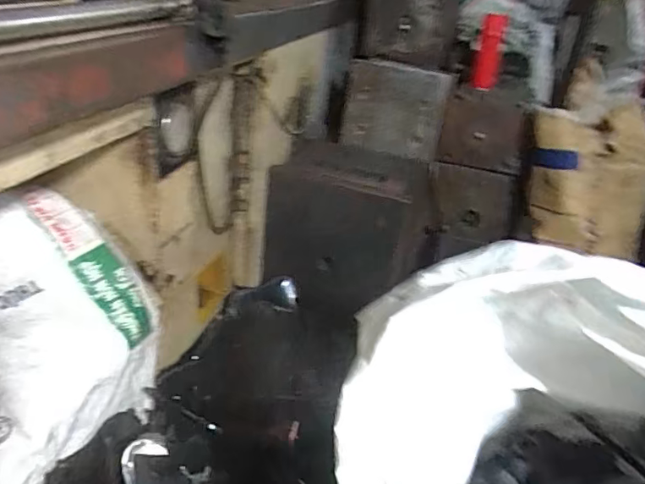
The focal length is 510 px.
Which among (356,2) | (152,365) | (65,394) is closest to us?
(65,394)

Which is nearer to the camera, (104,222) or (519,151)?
(104,222)

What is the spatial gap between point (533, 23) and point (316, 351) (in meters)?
1.832

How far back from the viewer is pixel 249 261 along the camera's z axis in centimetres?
137.7

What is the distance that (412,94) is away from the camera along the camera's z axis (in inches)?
54.47

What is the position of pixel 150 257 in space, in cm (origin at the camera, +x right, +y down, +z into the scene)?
(-34.0, 3.1, 101.2)

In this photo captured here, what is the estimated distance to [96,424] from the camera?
0.900 metres

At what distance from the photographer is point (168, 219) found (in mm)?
1009

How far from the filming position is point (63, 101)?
1.891 feet

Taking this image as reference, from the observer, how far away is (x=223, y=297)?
52.53 inches

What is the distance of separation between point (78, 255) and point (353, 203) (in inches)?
26.63

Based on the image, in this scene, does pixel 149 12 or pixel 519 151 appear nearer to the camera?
pixel 149 12

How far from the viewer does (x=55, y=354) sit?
0.826 meters

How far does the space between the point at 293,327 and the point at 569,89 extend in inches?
75.14

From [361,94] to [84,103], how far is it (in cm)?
92.1

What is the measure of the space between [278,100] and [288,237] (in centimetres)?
36.5

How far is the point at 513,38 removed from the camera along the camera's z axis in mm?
2098

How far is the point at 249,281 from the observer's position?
139.2cm

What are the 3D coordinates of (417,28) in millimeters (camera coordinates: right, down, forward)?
(315, -711, 1712)

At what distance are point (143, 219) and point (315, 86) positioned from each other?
0.758 metres

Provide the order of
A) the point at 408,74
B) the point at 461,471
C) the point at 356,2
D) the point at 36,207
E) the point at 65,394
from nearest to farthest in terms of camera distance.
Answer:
the point at 461,471, the point at 65,394, the point at 36,207, the point at 408,74, the point at 356,2

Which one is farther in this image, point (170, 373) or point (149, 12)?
point (170, 373)

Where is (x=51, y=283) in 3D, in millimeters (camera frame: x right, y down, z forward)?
(-471, 73, 892)
